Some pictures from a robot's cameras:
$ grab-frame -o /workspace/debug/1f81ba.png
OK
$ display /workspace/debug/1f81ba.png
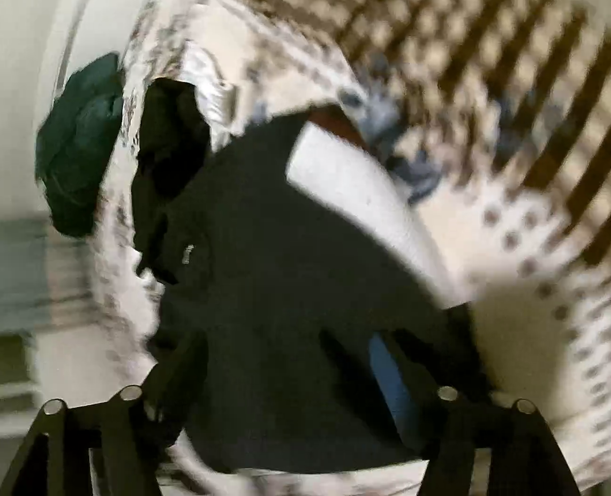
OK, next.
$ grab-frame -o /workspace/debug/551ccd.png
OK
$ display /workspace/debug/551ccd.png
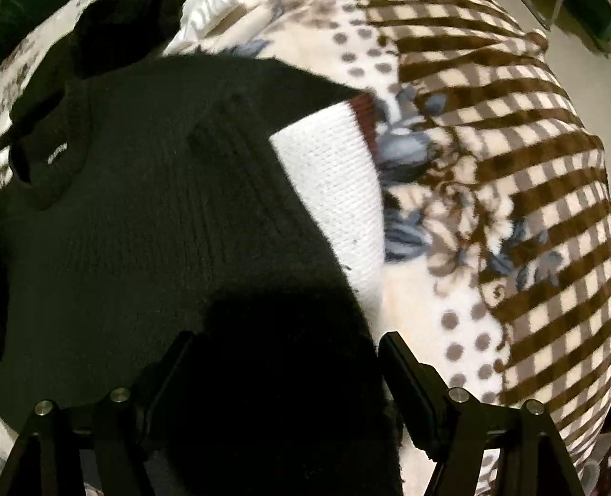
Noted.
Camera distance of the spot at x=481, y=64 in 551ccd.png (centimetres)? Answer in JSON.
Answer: {"result_cm": 16.8}
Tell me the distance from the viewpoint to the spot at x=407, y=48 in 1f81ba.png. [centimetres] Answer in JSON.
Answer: {"result_cm": 18.1}
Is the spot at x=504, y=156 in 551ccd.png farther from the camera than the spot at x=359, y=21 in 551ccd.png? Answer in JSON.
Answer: {"result": false}
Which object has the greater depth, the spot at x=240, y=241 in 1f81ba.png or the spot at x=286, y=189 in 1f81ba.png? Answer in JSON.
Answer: {"result": "spot at x=240, y=241 in 1f81ba.png"}
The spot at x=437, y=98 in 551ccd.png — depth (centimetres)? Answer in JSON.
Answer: {"result_cm": 17.1}
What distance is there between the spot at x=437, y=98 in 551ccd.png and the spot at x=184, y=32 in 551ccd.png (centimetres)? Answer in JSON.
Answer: {"result_cm": 25.2}
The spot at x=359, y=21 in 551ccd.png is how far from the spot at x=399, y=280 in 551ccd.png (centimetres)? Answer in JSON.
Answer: {"result_cm": 21.5}
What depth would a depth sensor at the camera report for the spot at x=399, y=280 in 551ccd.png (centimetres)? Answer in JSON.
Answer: {"result_cm": 17.1}
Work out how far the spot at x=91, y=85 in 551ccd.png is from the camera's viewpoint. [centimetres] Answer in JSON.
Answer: {"result_cm": 20.7}
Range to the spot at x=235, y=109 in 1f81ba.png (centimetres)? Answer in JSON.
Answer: {"result_cm": 33.0}
